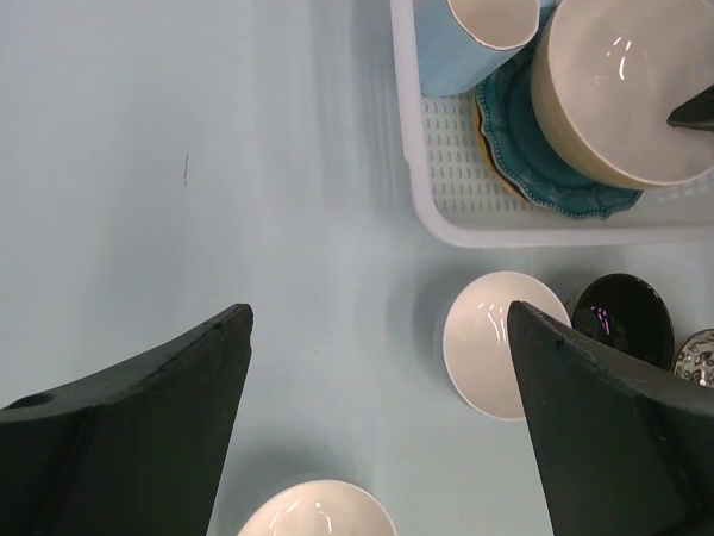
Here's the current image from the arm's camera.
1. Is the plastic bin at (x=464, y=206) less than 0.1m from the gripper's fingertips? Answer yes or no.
no
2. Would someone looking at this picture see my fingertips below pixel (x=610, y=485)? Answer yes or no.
No.
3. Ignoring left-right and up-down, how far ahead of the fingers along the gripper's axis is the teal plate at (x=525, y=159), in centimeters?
Close to 26.5cm.
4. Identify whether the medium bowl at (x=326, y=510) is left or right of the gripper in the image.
It's left for the medium bowl at (x=326, y=510).
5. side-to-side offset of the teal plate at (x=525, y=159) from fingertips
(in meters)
0.134m right to line up with the teal plate at (x=525, y=159).
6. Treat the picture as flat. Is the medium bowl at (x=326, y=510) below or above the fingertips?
In the picture, the medium bowl at (x=326, y=510) is below the fingertips.
